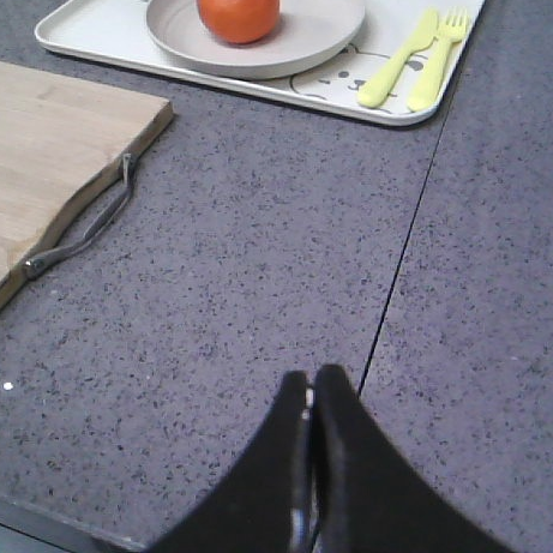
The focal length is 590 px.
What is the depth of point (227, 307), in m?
0.347
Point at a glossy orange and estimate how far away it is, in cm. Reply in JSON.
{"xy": [238, 6], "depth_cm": 49.6}
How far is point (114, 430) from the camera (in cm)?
29.8
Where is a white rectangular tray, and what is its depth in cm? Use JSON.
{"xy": [98, 26], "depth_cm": 56.9}
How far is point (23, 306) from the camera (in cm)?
35.0
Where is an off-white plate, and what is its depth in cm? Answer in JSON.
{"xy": [319, 13], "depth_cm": 57.8}
